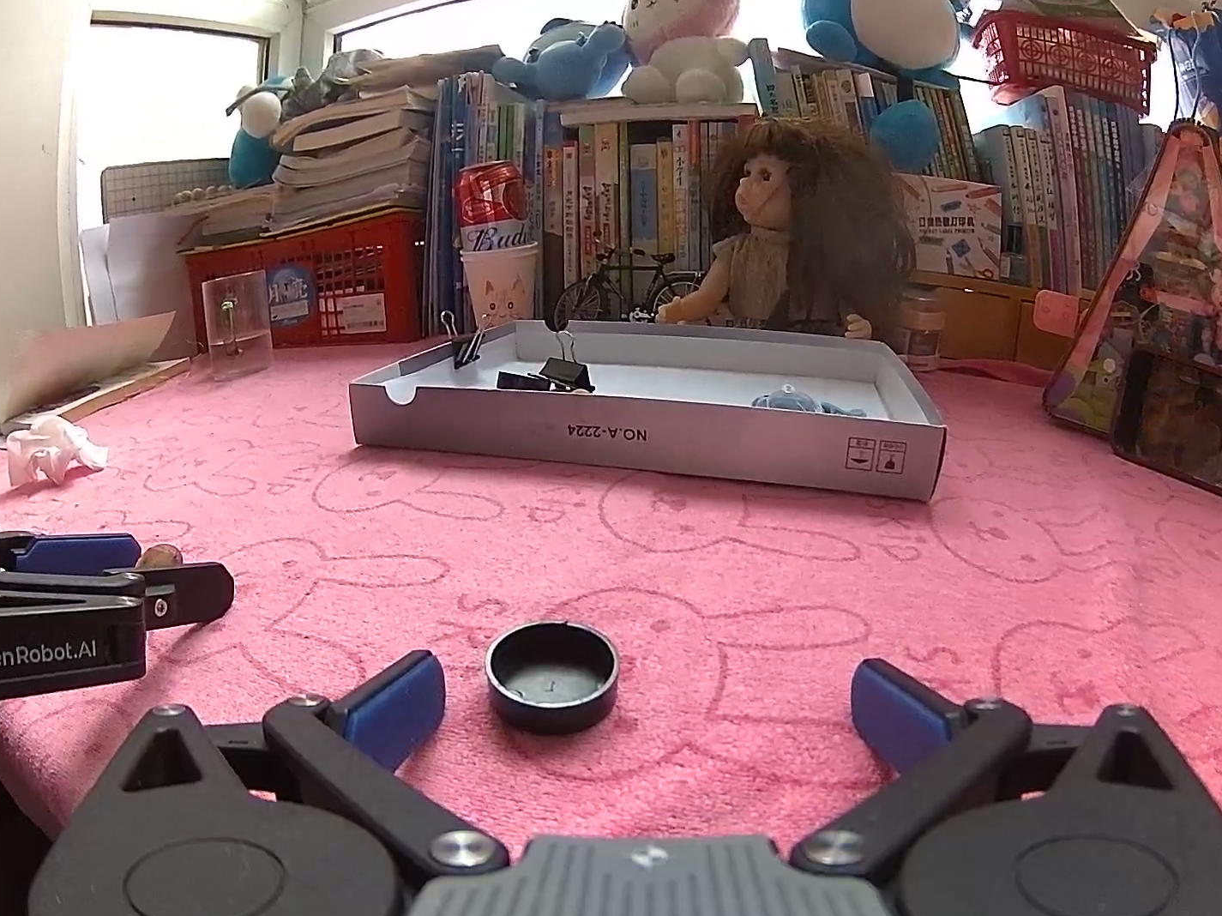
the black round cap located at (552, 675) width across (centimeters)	3
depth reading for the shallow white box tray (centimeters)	28
